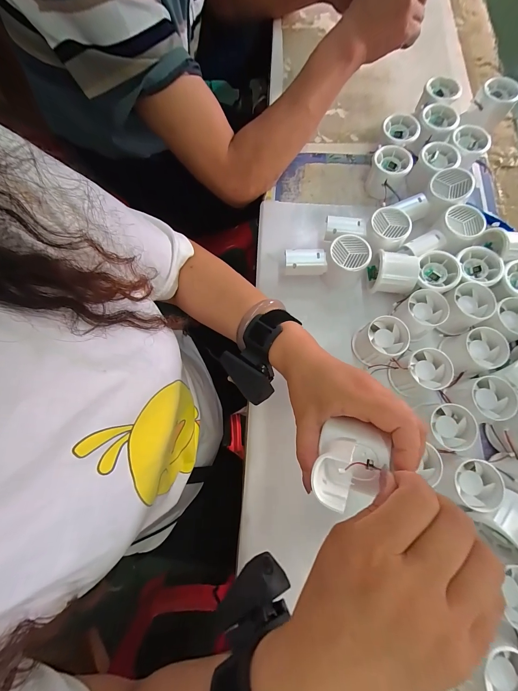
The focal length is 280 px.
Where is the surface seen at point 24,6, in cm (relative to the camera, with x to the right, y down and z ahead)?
(-26.3, -38.1, 31.2)

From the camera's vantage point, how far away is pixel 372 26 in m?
0.369

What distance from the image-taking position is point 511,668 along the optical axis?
0.255 meters

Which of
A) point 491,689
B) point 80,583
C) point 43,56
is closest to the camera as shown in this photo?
point 80,583

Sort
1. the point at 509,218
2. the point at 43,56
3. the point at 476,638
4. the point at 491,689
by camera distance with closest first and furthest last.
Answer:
the point at 476,638, the point at 491,689, the point at 43,56, the point at 509,218

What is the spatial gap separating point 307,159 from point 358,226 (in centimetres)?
18.4

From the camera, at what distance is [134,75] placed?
32.1cm

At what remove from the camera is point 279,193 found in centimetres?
45.5

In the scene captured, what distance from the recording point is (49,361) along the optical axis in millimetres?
180

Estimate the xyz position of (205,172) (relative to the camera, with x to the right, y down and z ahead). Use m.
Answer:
(-0.080, -0.258, 0.413)

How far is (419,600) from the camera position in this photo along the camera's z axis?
5.23 inches

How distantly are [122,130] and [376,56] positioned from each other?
400 millimetres

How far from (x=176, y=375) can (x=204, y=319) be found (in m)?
0.104

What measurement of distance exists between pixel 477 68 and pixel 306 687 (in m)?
0.916

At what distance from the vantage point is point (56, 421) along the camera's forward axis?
0.186m

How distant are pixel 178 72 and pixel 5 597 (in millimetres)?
500

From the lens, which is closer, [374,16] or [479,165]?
[374,16]

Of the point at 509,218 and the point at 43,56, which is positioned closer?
the point at 43,56

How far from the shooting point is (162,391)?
25.4 cm

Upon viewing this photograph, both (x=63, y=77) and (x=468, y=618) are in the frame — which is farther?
(x=63, y=77)

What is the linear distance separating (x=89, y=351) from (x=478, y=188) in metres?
0.609

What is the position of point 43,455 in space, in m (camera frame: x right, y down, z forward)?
(-0.140, 0.072, 0.180)

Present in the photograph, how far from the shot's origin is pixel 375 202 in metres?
0.448
